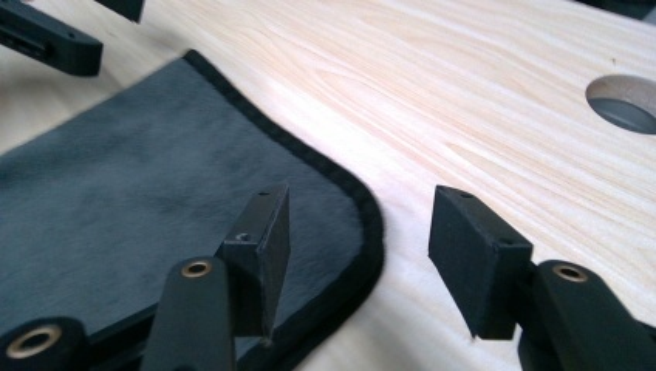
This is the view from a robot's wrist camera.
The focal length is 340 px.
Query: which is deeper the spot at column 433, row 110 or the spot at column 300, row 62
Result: the spot at column 300, row 62
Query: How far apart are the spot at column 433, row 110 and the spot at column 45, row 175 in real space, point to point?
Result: 22 cm
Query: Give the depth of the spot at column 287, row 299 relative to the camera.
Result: 13 cm
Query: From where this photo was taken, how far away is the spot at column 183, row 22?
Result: 28 cm
